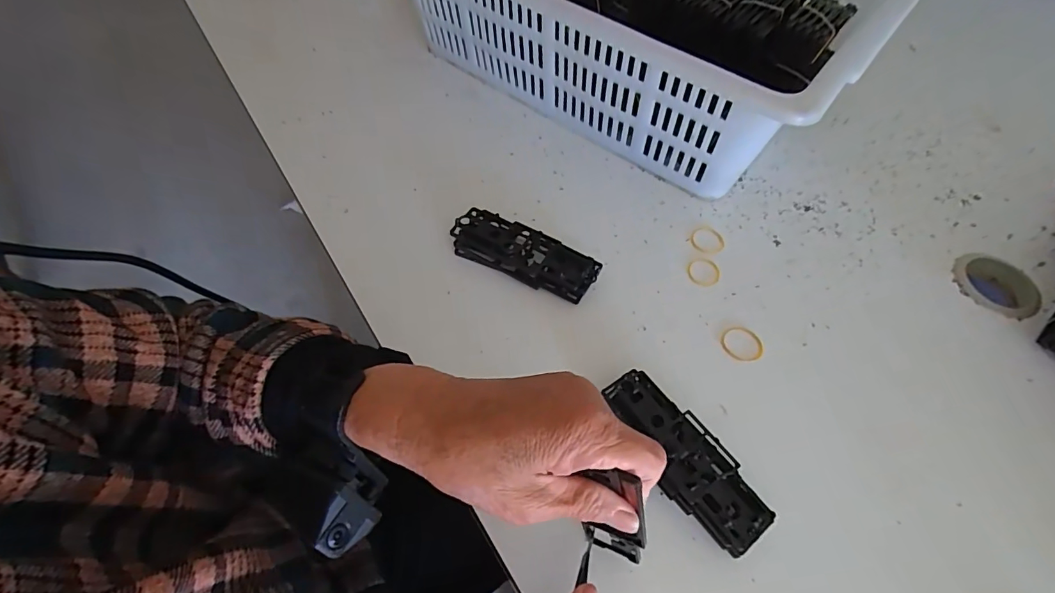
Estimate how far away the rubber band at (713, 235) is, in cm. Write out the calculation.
Edges: (688, 240), (724, 240)
Actual size: about 3.4 cm
Size in the image = 724 - 688 = 36 px
Focal length: about 480 px
Depth = focal length * actual size / size in the image = 480 * 3.4 / 36 = 45.3 cm
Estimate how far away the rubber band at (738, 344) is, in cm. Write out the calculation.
Edges: (719, 344), (763, 344)
Actual size: about 3.5 cm
Size in the image = 763 - 719 = 44 px
Depth = focal length * actual size / size in the image = 480 * 3.5 / 44 = 38.2 cm
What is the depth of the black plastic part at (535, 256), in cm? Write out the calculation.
Edges: (454, 221), (595, 281)
Actual size: about 13.3 cm
Size in the image = sqrt((595 - 454)^2 + (281 - 221)^2) = 153 px
Depth = focal length * actual size / size in the image = 480 * 13.3 / 153 = 41.7 cm
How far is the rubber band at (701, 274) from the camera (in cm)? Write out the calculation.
Edges: (686, 272), (720, 272)
Actual size: about 3.1 cm
Size in the image = 720 - 686 = 34 px
Depth = focal length * actual size / size in the image = 480 * 3.1 / 34 = 43.8 cm
